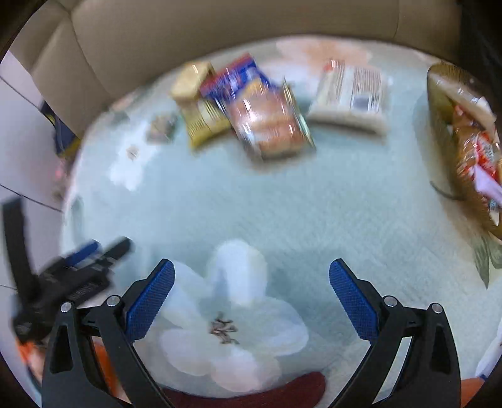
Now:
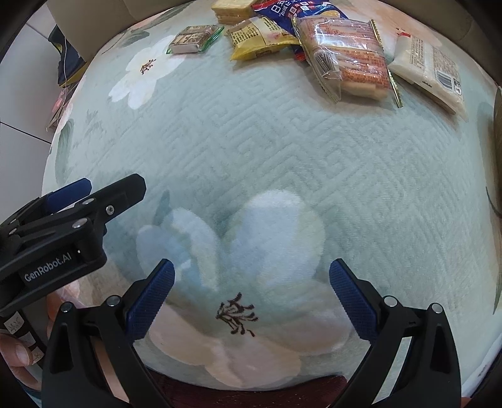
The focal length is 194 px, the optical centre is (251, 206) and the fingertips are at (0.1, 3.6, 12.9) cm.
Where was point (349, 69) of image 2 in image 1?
[264, 141]
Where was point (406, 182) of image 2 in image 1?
[329, 212]
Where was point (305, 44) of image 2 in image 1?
[234, 126]
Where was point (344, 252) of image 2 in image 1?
[284, 275]
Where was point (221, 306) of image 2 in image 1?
[211, 324]
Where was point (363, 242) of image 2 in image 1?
[297, 265]
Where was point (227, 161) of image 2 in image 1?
[197, 224]
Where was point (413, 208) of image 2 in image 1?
[339, 230]
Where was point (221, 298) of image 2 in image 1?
[210, 318]
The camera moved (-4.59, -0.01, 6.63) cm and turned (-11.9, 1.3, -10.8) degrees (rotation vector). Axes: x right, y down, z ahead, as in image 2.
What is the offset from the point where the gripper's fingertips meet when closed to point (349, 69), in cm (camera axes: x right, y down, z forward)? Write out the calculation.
In image 1: (264, 141)
Lens distortion: too large to triangulate
Depth by eye ≈ 10.0 cm
Right of the camera ≈ 7.0 cm
Down from the camera ≈ -9.9 cm
Offset = (right, down, depth) - fingertips = (7.0, -9.9, 10.0) - (0.1, 3.6, 12.9) = (6.9, -13.5, -2.9) cm
Between the fingers? no
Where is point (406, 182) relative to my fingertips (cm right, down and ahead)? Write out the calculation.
In image 1: (329, 212)
Lens distortion: too large to triangulate
Depth by eye ≈ 11.3 cm
Right of the camera ≈ 11.9 cm
Down from the camera ≈ -1.8 cm
Offset = (right, down, depth) - fingertips = (11.9, -1.8, 11.3) - (0.1, 3.6, 12.9) = (11.8, -5.4, -1.6) cm
Between the fingers? no
